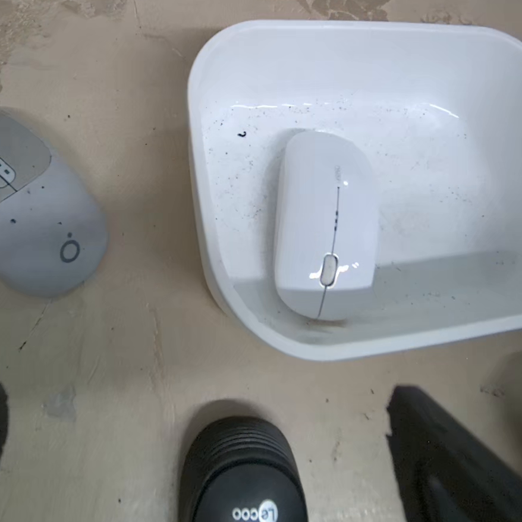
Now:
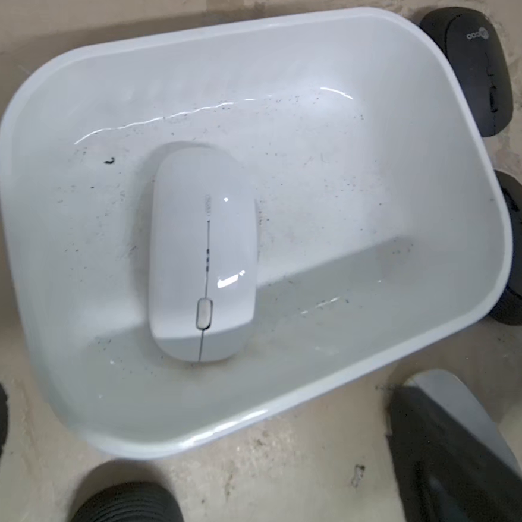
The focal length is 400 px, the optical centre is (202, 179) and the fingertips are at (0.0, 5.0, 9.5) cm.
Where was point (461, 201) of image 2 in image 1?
out of view
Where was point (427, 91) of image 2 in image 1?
out of view
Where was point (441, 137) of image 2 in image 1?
out of view
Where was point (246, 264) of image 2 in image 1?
[368, 235]
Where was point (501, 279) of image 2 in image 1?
out of view
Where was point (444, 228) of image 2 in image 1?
out of view
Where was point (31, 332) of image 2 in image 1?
[209, 242]
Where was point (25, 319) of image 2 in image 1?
[205, 229]
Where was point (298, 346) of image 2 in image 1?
[408, 318]
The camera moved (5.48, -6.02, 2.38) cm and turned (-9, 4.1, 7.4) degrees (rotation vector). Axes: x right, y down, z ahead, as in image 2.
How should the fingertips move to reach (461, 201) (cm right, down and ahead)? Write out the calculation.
Match in image 1: out of view, so can't triangulate
Depth ≈ 23.2 cm
Right of the camera = (x - centre x) * depth / focal length = (461 - 202) * 23.2 / 400 = 15.0 cm
Down from the camera = (y - centre y) * depth / focal length = (201 - 179) * 23.2 / 400 = 1.3 cm
From the fingertips = (right, down, depth) - fingertips = (15.0, 1.3, 23.2) - (0.0, 5.0, 9.5) = (15.0, -3.7, 13.7) cm
Would the fingertips close on that exact spot? no
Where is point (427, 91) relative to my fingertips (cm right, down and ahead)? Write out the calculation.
Match in image 1: out of view, so can't triangulate
Depth ≈ 23.7 cm
Right of the camera ≈ 13.4 cm
Down from the camera ≈ -4.9 cm
From the fingertips = (right, down, depth) - fingertips = (13.4, -4.9, 23.7) - (0.0, 5.0, 9.5) = (13.4, -9.9, 14.2) cm
Would the fingertips close on that exact spot? no
